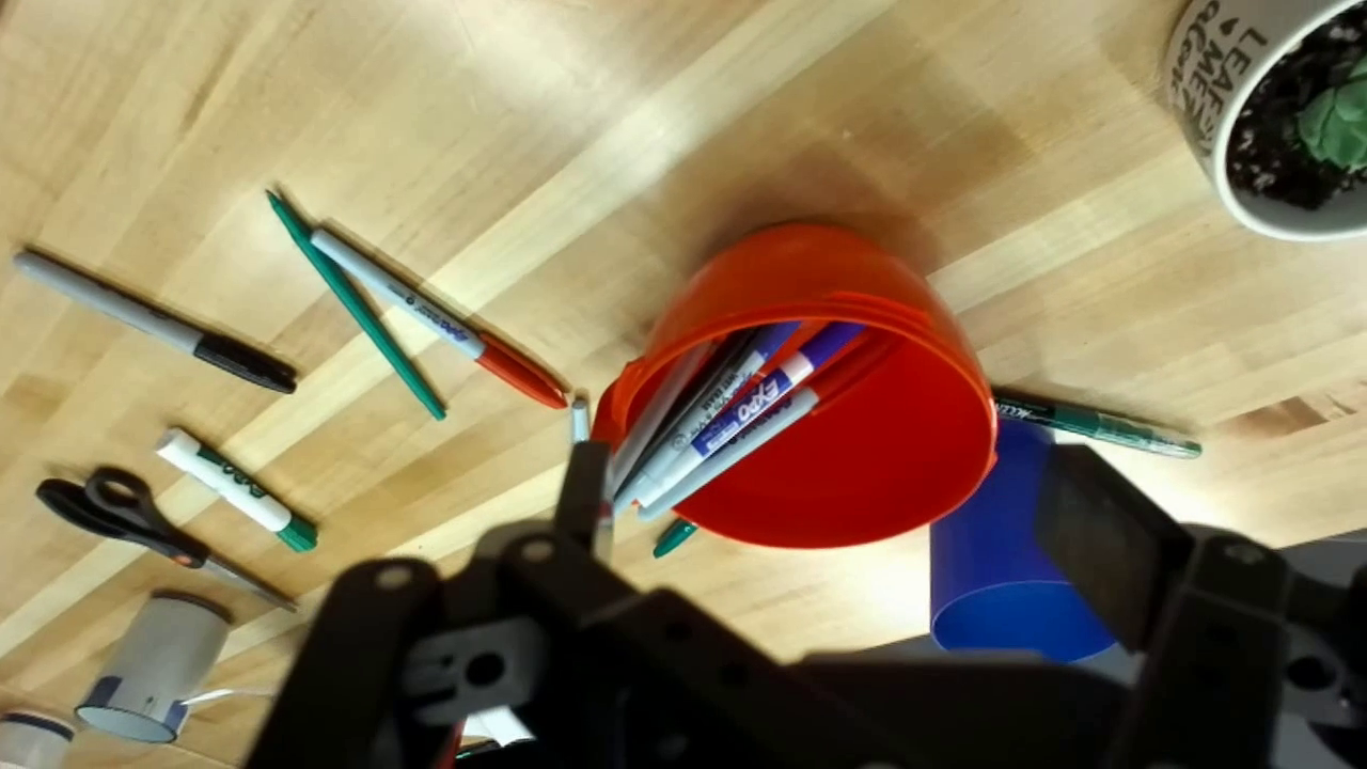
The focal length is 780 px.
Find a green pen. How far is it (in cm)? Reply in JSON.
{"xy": [329, 270], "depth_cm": 35.7}
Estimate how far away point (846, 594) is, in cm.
52.5
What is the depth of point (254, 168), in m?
0.33
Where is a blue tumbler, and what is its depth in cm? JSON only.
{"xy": [1008, 605], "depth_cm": 36.5}
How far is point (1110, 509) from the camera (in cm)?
13.5
